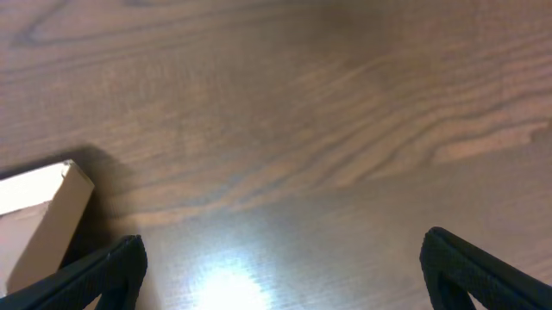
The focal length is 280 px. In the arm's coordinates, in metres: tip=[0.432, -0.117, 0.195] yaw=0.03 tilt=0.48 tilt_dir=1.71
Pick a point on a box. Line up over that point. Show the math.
Box: pixel (43, 186)
Spot straight below the gripper: (285, 195)
Offset right in the picture: about -0.260 m
Offset up in the picture: about 0.009 m
Picture right, in the arm's axes = (cos(yaw), sin(yaw)) = (cos(0.03), sin(0.03)) = (1.000, 0.030)
Picture up, in the arm's axes = (-sin(yaw), cos(yaw)) = (-0.030, 1.000)
Move = offset right * picture right + offset up * picture up = -0.260 * (1.000, 0.030) + 0.009 * (-0.030, 1.000) = (-0.260, 0.001) m
Goal = tip + move = (0.432, -0.117) + (-0.260, 0.001) = (0.172, -0.116) m
Length of the move = sqrt((-0.260)^2 + 0.001^2) = 0.260 m
Lined up before the move (within 0.02 m)? 0.260 >= 0.02, so no
